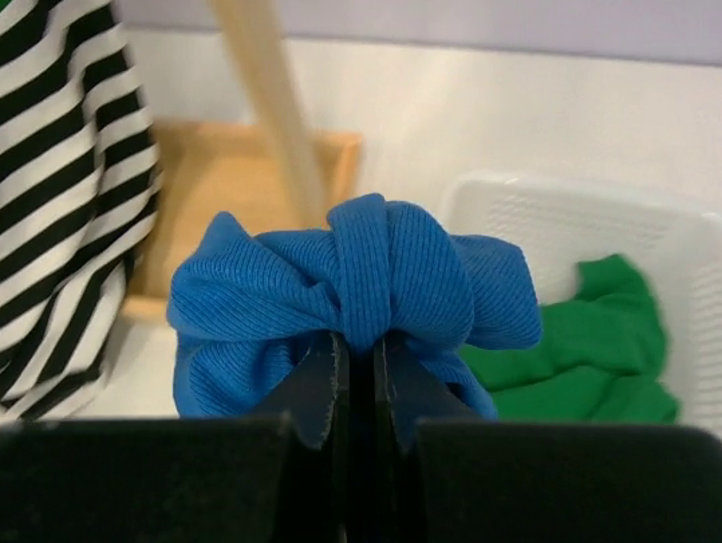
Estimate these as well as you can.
Prompt: depth of the bunched blue garment at [352, 280]
A rough figure will do. Tell me briefly.
Response: About 0.12 metres.

Prompt: depth of the green garment at [592, 349]
A rough figure will do. Tell me briefly.
Response: About 0.44 metres.

Prompt: depth of the surface at [587, 246]
A rough figure will do. Tell me briefly.
Response: About 0.52 metres.

Prompt: depth of the surface at [56, 302]
A rough figure will do. Tell me briefly.
Response: About 0.51 metres.

Prompt: depth of the surface at [393, 90]
A rough figure will do. Tell me briefly.
Response: About 0.66 metres.

Prompt: depth of the surface at [83, 305]
A rough figure will do. Tell me briefly.
Response: About 0.51 metres.

Prompt: Between the surface at [26, 12] and the surface at [355, 122], what's closest to the camera? Tell me briefly.
Response: I'd say the surface at [26, 12].

